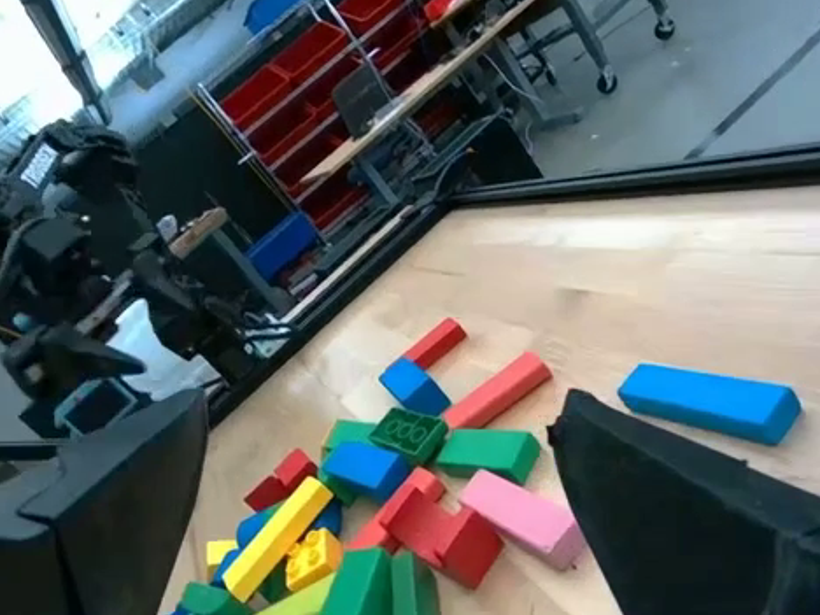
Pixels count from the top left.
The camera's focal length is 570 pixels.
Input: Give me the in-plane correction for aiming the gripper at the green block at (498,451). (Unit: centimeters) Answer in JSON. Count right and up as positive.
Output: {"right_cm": 8.6, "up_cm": -13.5}
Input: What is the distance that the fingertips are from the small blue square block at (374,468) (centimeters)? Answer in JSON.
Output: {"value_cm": 28.1}
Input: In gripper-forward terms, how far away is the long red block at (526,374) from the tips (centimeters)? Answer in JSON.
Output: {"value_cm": 24.2}
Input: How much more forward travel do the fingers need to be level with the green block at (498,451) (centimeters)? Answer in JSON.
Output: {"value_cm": 18.5}
